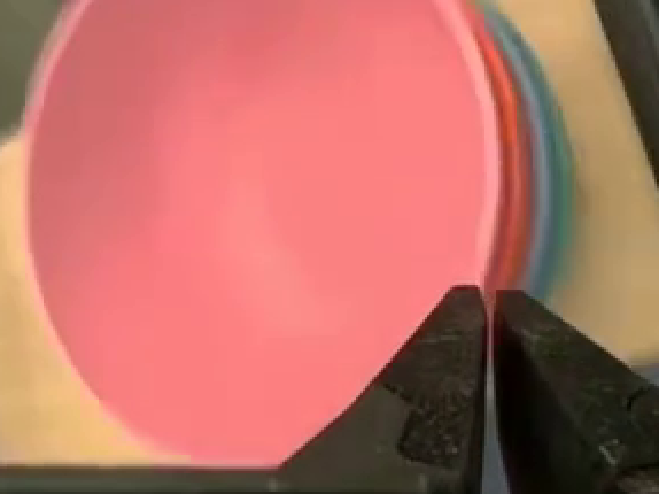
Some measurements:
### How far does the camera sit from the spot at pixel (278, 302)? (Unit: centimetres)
23.5 centimetres

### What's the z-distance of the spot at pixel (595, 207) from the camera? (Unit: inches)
10.5 inches

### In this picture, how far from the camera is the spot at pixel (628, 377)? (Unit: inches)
2.8 inches

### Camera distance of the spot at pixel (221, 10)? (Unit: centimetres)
22.3 centimetres

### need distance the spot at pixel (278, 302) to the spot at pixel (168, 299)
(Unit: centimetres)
3.3 centimetres

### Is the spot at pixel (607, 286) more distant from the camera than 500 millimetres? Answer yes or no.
no

